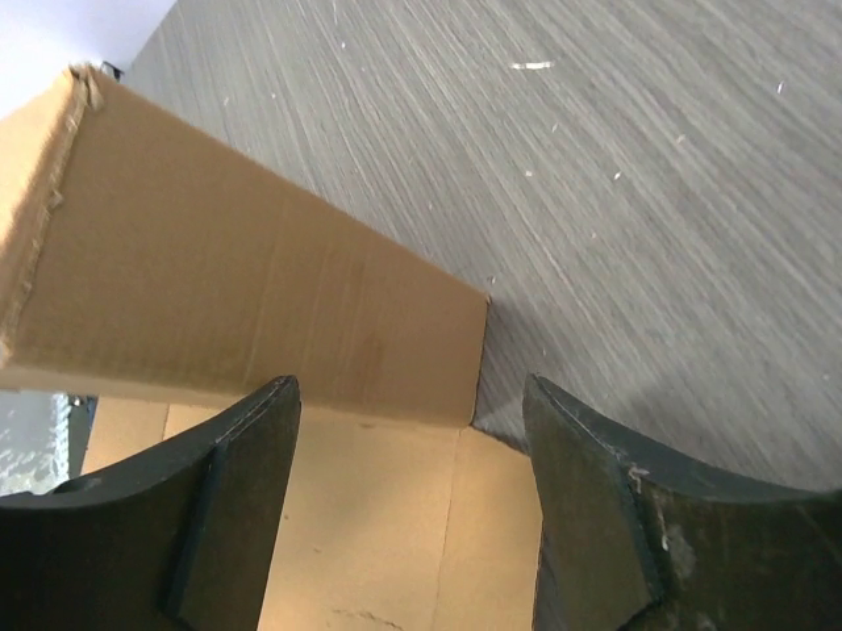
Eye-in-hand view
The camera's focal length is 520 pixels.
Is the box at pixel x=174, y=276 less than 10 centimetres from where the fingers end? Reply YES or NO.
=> YES
